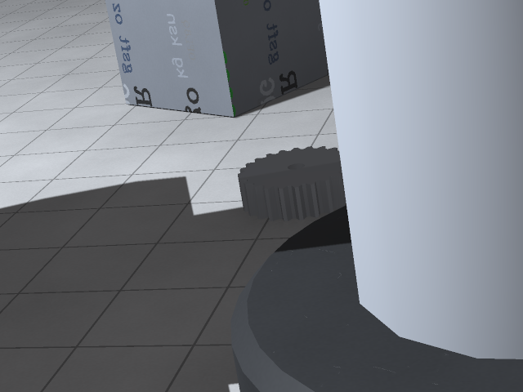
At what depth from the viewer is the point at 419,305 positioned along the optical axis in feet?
0.647

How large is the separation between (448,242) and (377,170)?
0.69 inches

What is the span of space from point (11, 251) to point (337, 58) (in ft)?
0.666

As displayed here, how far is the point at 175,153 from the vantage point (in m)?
0.442

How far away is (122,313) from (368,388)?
0.137 m

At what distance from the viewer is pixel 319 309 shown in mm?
219

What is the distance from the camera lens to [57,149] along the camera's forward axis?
18.64 inches

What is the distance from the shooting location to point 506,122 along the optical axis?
17.5cm

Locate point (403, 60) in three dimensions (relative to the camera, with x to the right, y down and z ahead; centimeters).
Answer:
(2.3, -2.2, 18.0)

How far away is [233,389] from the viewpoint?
0.866ft

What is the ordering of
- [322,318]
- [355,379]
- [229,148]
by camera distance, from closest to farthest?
[355,379] < [322,318] < [229,148]

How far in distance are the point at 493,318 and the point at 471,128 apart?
0.112 ft

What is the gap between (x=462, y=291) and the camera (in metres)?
0.189

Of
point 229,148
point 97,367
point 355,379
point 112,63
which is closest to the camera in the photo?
point 355,379

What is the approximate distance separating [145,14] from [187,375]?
0.252 metres

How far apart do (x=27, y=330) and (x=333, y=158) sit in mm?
120

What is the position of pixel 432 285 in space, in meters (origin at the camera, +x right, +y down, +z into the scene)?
(0.030, 0.016, 0.193)

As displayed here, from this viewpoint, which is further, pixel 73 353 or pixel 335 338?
pixel 73 353

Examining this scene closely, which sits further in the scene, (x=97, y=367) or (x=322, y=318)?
(x=97, y=367)

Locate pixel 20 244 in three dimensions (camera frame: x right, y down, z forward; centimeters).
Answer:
(-8.1, 1.6, 37.5)

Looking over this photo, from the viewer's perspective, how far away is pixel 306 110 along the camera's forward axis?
0.470m

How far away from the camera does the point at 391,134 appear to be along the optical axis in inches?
7.37
